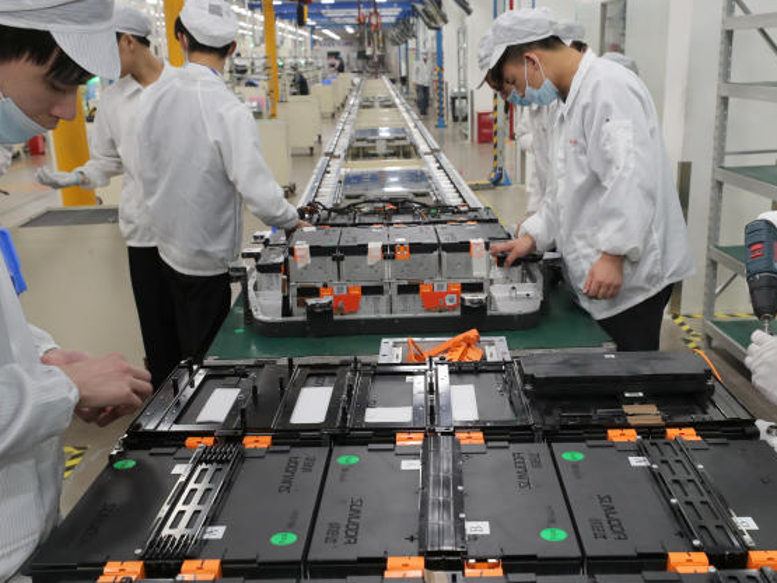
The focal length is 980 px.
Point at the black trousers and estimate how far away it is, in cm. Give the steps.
Location: (154, 311)
Opposite edges: (143, 247), (165, 380)
Apparent size = √((165 - 143)² + (380 - 247)²) = 135 px
True size ≈ 46.6 cm
Depth = focal length · true size / apparent size = 980 · 46.6 / 135 = 338.3 cm
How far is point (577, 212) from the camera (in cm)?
263.9
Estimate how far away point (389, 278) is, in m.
2.557
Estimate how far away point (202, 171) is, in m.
3.020
